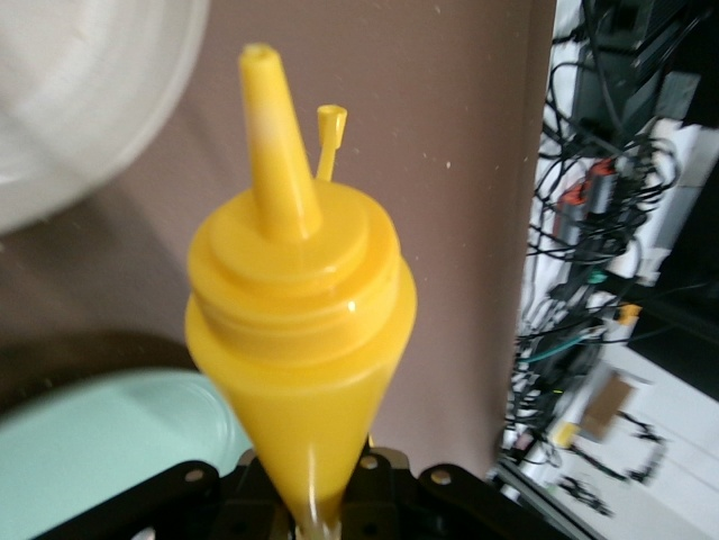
> Depth check: which is nearer the camera, the brown worktop at pixel (449,169) or the small yellow cap at pixel (328,131)?
small yellow cap
> Distance of the pale mint-green plate at pixel (100,449) from the lens (cm)? Number only.
25.2
> When you look at this picture and think about how far things are from the camera, which would you say is nearer, the beige plate at pixel (78,90) or the surface at (325,151)?
beige plate at pixel (78,90)
> Depth estimate for the surface at (492,131), please. (in cm) Number only.
39.6
> what's the gap in depth from the surface at (260,223) to the surface at (171,351)
(in cm) Number only.
18.1
> Give the depth of the yellow squeeze bottle at pixel (299,338) relative to the camera. (in cm) Number only.
7.7
> The surface at (203,111) or the surface at (381,19), which one's closer?
surface at (203,111)
